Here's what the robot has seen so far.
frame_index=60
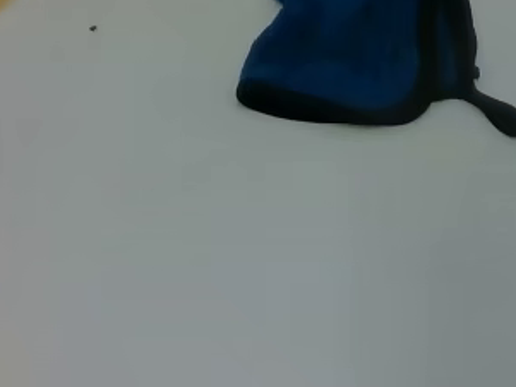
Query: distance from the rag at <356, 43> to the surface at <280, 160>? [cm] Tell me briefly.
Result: It comes to 8.4 centimeters.
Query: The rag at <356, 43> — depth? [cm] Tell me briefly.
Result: Roughly 57.5 centimeters from the viewpoint.
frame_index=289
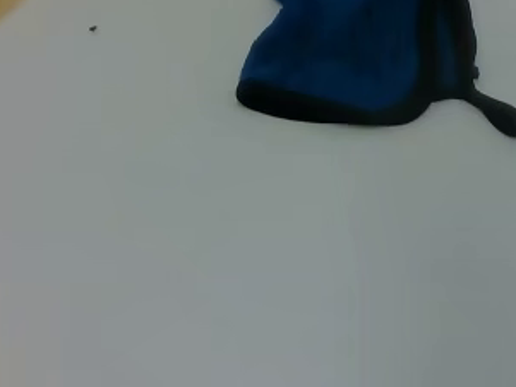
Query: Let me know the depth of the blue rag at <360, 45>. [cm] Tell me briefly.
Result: 57.5 centimeters or so.
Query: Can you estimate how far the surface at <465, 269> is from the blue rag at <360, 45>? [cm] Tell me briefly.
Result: Approximately 14.4 centimeters.
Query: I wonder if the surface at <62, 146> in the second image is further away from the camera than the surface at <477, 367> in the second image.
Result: Yep.
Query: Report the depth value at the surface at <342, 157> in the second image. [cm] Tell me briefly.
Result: 54.4 centimeters, roughly.
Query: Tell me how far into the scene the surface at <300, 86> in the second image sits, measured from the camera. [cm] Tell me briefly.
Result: Depth: 55.5 centimeters.
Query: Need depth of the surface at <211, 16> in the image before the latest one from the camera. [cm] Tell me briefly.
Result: 59.6 centimeters.
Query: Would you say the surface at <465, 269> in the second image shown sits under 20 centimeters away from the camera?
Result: Nope.
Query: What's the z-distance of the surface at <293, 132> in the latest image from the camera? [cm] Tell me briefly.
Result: It's about 55.4 centimeters away.
